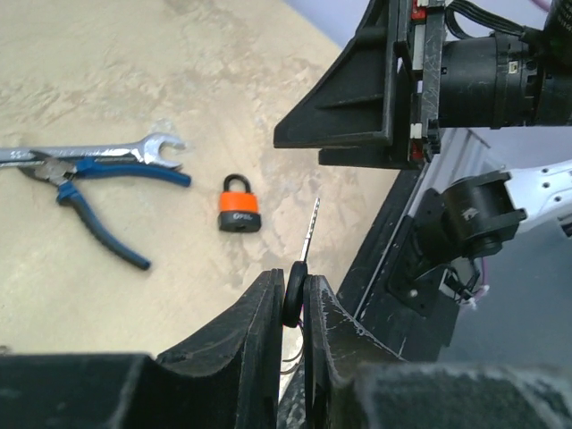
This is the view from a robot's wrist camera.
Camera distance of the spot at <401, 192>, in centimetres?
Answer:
56.7 centimetres
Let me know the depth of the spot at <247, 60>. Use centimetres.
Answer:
55.9 centimetres
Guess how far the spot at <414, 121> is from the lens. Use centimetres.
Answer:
24.9 centimetres
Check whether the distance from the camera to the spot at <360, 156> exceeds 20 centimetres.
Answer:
yes
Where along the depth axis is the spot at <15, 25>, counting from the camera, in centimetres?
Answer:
44.6 centimetres
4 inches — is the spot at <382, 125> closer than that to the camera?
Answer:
no
